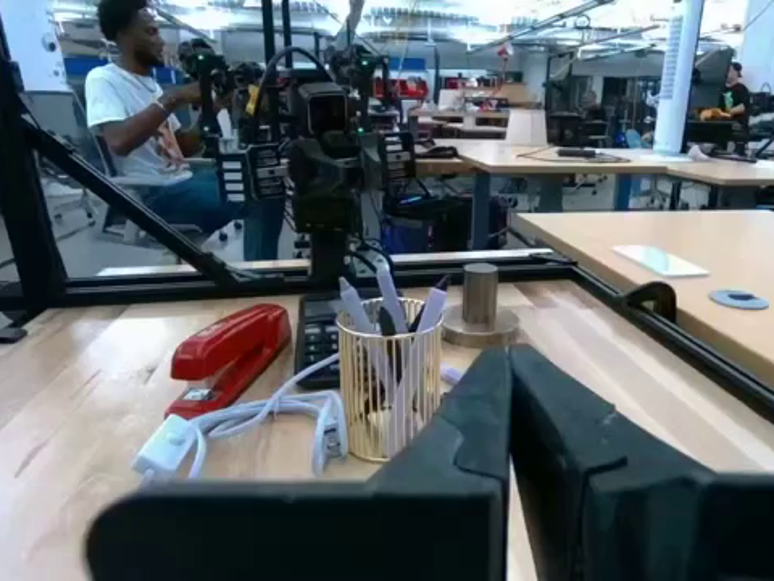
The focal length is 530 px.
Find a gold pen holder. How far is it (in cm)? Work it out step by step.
Position in the image: (389, 363)
Edges: (341, 386), (441, 388)
Size in pixels = √((441 − 341)² + (388 − 386)²) = 100 px
Actual size ≈ 7.7 cm
Distance from the camera = focal length × actual size ÷ size in pixels = 530 × 7.7 ÷ 100 = 40.8 cm
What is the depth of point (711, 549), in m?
0.037
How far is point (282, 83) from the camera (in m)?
0.587
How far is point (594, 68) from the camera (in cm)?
492.1
